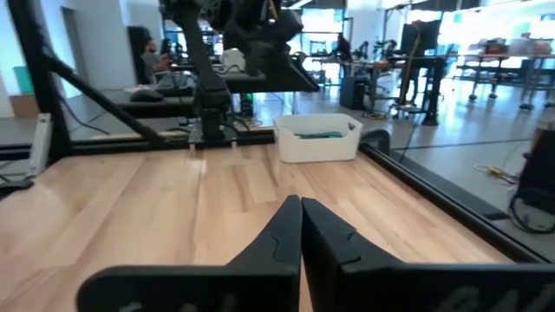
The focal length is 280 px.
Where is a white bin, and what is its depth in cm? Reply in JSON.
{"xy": [299, 150], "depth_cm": 62.4}
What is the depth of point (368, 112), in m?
4.473
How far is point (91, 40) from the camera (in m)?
4.902
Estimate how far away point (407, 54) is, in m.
4.045
